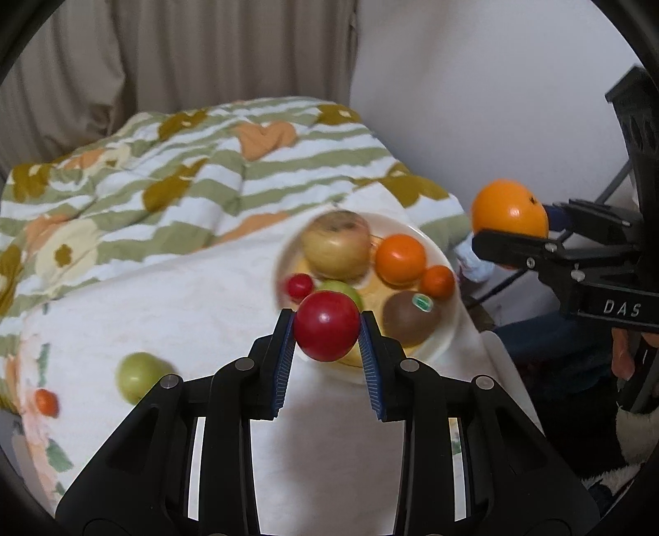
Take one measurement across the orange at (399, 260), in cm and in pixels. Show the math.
Actual size ≈ 5.5 cm
Opposite edges: (375, 260), (426, 260)
Size in pixels = 426 - 375 = 51 px
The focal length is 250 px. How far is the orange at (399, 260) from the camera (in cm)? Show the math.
Depth = focal length · actual size / size in pixels = 250 · 5.5 / 51 = 27.0 cm
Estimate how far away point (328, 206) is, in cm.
36.0
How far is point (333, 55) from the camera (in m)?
1.035
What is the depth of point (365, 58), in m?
0.925
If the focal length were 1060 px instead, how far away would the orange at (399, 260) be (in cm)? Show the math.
Depth = focal length · actual size / size in pixels = 1060 · 5.5 / 51 = 114.3 cm
